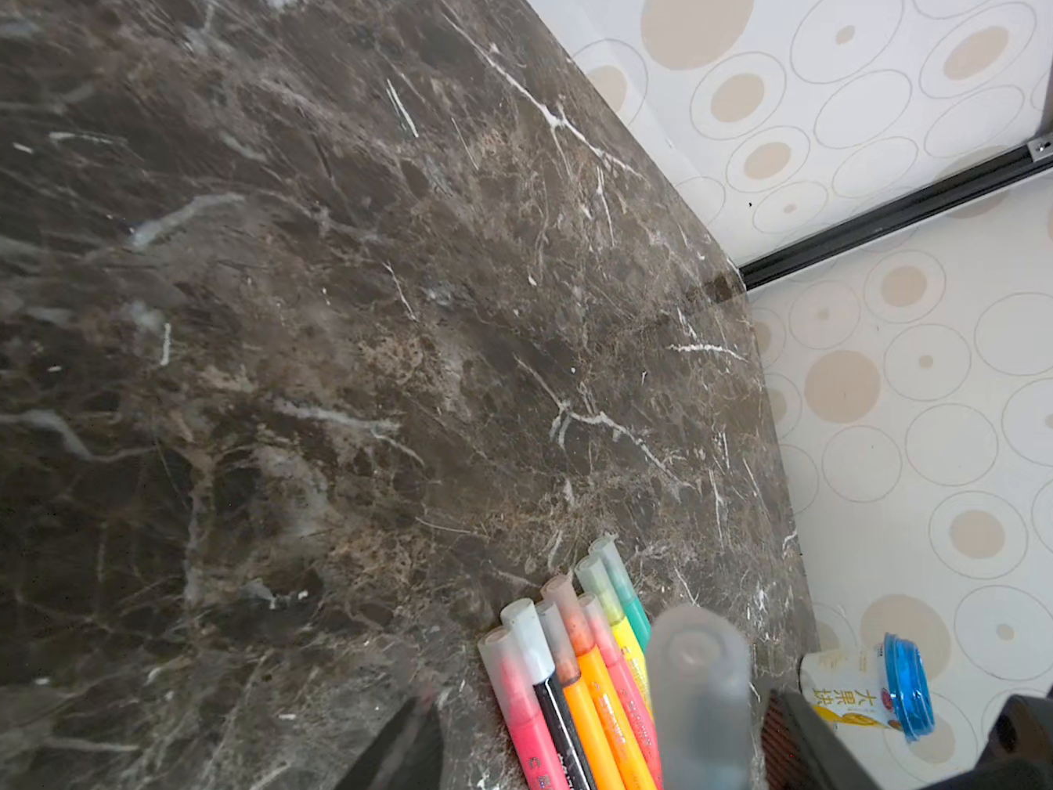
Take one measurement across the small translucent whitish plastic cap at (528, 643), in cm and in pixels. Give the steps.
Physical size ≈ 3.5 cm
Edge pixels: (514, 602), (541, 681)
Size in the image = √((541 − 514)² + (681 − 602)²) = 83 px
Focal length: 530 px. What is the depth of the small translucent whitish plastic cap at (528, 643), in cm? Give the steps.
Distance from the camera = focal length × physical size / size in the image = 530 × 3.5 / 83 = 22.3 cm
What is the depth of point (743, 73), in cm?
54.7
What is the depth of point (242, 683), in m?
0.147
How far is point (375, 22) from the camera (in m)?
0.257
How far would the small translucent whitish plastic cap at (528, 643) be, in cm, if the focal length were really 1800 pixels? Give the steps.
Distance from the camera = focal length × physical size / size in the image = 1800 × 3.5 / 83 = 75.9 cm
